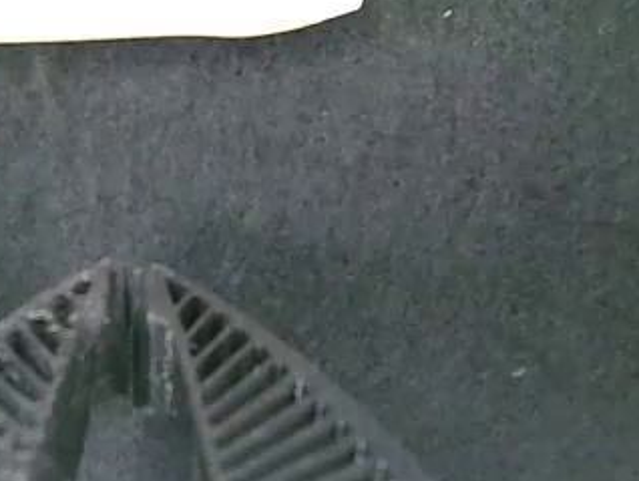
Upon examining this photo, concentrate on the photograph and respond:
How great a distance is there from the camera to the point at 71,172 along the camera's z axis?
143mm

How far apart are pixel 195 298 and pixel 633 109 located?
3.19 inches

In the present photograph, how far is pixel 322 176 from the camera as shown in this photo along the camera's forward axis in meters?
0.149

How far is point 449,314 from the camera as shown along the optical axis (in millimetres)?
156

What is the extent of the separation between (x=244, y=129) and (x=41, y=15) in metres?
0.038

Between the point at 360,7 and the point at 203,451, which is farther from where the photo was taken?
the point at 360,7

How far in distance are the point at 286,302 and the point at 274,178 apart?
0.021 metres

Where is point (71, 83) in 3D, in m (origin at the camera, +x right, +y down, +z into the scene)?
(-0.041, -0.026, 0.145)

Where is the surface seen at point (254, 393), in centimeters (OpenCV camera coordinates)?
(-0.8, 1.8, 10.9)

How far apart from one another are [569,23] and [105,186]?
3.16 inches

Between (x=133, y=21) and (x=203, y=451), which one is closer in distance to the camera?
(x=203, y=451)

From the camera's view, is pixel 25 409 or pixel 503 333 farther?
pixel 503 333

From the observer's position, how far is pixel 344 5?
15.0 centimetres

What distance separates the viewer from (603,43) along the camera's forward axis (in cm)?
15.6

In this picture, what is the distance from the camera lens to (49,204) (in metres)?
0.144

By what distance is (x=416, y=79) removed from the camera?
5.96 inches

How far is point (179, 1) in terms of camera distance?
14.4 centimetres

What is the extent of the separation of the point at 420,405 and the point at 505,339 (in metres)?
0.018

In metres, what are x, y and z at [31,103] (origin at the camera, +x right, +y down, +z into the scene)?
(-0.047, -0.022, 0.145)

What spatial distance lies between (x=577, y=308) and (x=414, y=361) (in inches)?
1.10

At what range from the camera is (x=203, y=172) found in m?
0.146
